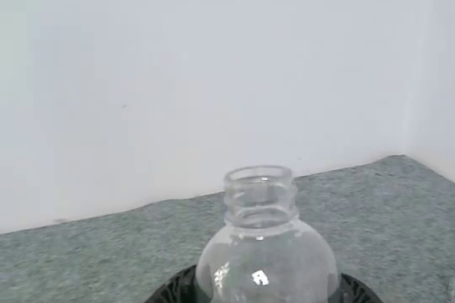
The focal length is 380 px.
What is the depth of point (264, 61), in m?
0.50
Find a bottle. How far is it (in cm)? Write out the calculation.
Location: (268, 278)
Opposite edges: (195, 284), (339, 284)
Size in the image = 339 - 195 = 144 px
True size: about 4.5 cm
Distance from the camera = focal length * true size / size in the image = 380 * 4.5 / 144 = 11.9 cm
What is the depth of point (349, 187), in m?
0.56
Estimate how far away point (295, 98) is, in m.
0.54
